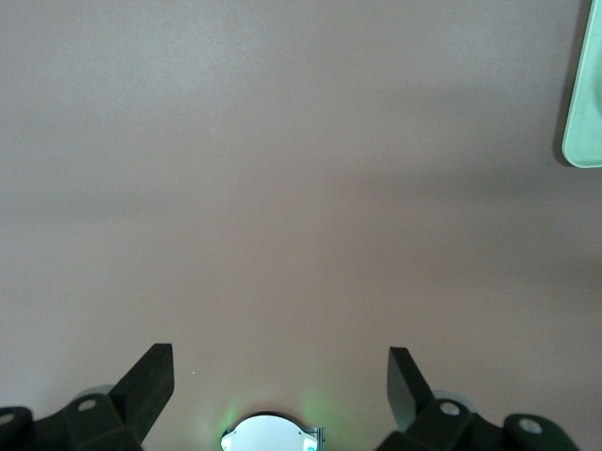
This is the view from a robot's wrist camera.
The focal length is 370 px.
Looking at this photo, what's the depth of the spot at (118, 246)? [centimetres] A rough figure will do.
around 56 centimetres
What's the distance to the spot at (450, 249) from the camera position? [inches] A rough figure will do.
around 21 inches
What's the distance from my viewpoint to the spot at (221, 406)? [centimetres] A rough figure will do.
around 69 centimetres
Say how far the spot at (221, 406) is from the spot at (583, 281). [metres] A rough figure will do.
around 0.65 metres
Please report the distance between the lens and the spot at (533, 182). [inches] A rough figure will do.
around 20 inches
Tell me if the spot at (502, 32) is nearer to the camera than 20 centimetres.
nope
